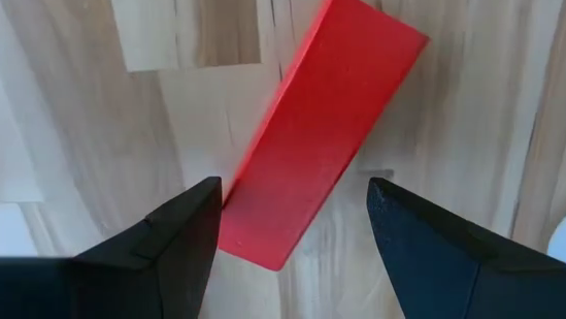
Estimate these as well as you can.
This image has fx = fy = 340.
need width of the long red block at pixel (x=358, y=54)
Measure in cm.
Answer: My estimate is 2.8 centimeters.
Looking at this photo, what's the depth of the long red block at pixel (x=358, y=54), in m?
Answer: The long red block at pixel (x=358, y=54) sits about 0.087 meters away.
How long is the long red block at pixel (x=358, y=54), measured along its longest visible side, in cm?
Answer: 8.5 centimeters, roughly.
